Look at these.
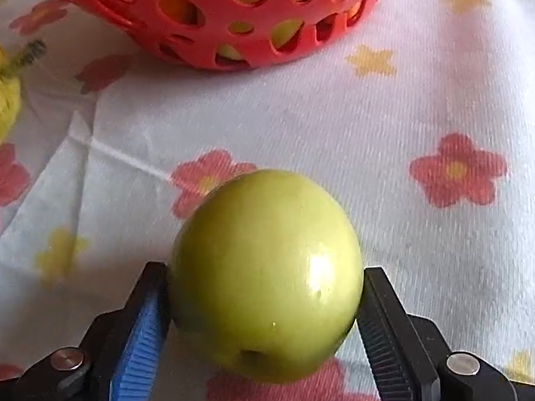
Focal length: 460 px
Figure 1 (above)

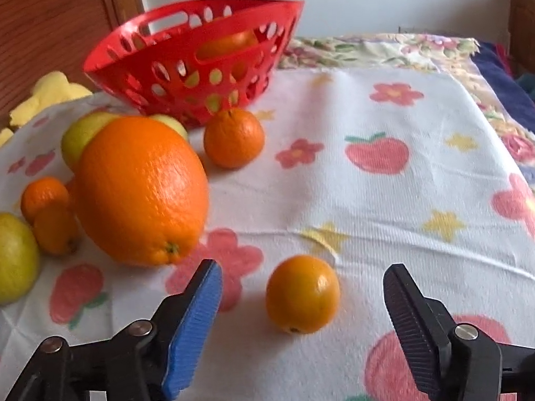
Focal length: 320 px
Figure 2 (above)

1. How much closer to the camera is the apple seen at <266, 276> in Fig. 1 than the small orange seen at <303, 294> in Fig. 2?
3.1 centimeters.
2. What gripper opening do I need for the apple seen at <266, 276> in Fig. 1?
4.6 centimeters.
